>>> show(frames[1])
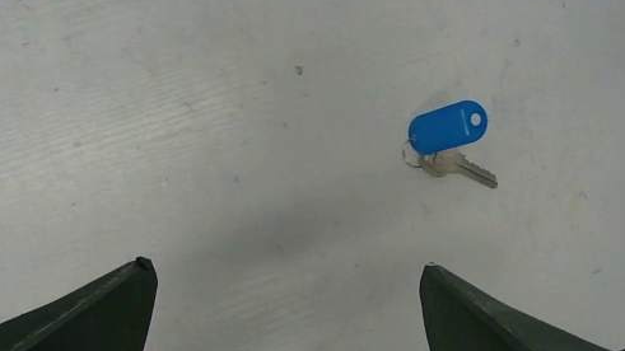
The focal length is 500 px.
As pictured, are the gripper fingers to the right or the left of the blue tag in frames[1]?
Left.

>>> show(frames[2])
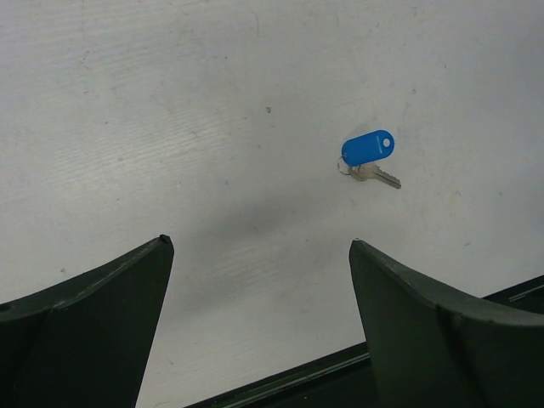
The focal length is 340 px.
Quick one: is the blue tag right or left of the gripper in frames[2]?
Right.

